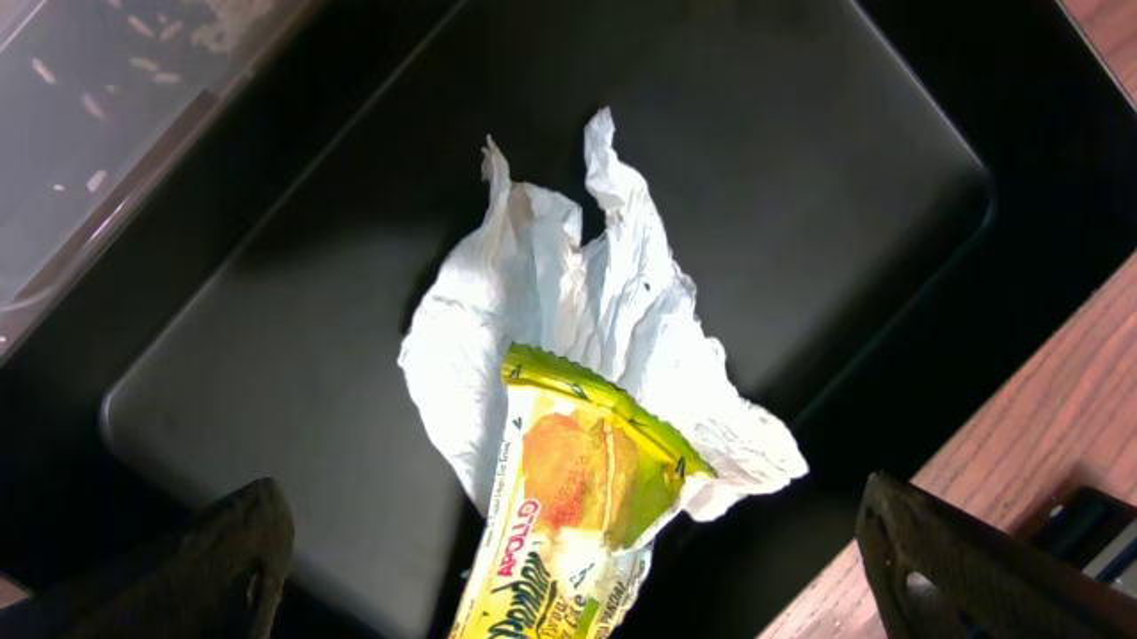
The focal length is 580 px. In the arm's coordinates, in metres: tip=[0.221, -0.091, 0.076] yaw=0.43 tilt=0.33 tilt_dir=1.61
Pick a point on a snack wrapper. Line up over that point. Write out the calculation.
Snack wrapper: at (597, 464)
Spot straight below the gripper: (541, 448)
Offset right in the image ≈ 0.014 m
Offset up in the image ≈ -0.005 m
Image right, in the arm's axes = (cos(yaw), sin(yaw)) = (cos(0.43), sin(0.43)) = (0.909, 0.417)
Image up, in the arm's axes = (-sin(yaw), cos(yaw)) = (-0.417, 0.909)
Move = offset right × image right + offset up × image up = 0.014 × (0.909, 0.417) + (-0.005) × (-0.417, 0.909) = (0.015, 0.001) m
Target = tip + move = (0.221, -0.091) + (0.015, 0.001) = (0.236, -0.090) m
Distance to move = √(0.015² + 0.001²) = 0.015 m
Lined up to begin with (within 0.02 m)? 0.015 < 0.02, so yes
